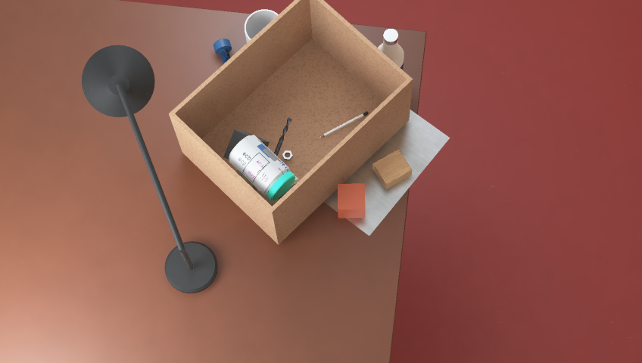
In camera coordinates, the pencil near (344, 124) has a depth of 2.90 m.
From where the picture was taken, the block near (392, 169) is about 2.84 m away.
The Euclidean distance from the bolt near (222, 48) to the jar near (261, 167) measures 0.42 m.
